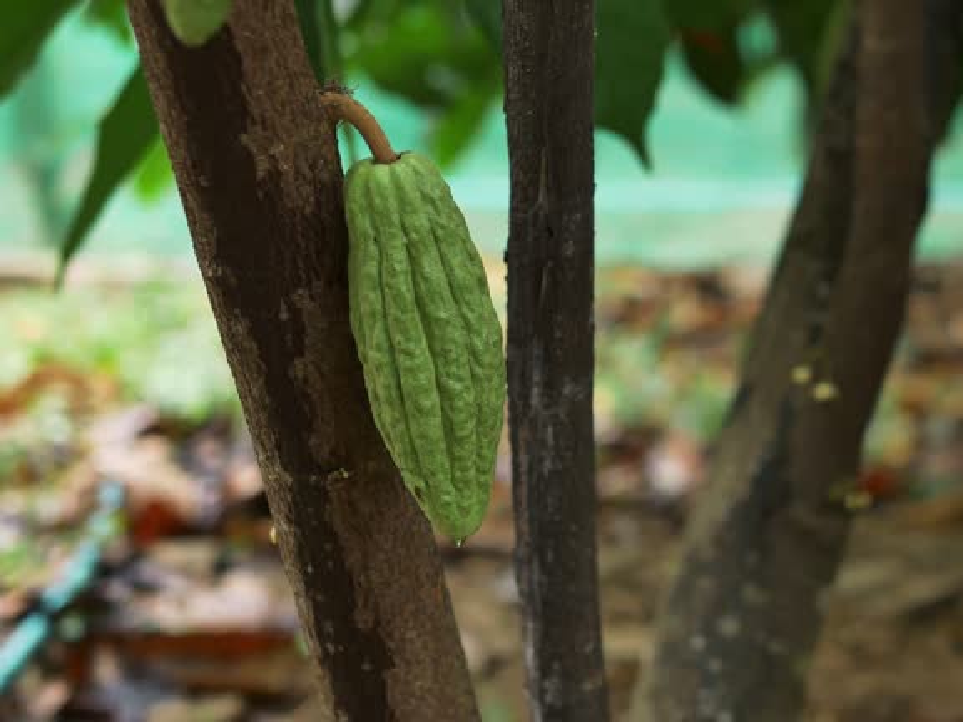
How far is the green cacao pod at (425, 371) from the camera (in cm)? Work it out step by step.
Edge pixels: (371, 158), (462, 540)
True size ~ 17.0 cm
Apparent size = sqrt((462 - 371)**2 + (540 - 158)**2) = 393 px
Focal length ~ 2940 px
Depth = focal length * true size / apparent size = 2940 * 17.0 / 393 = 127.2 cm
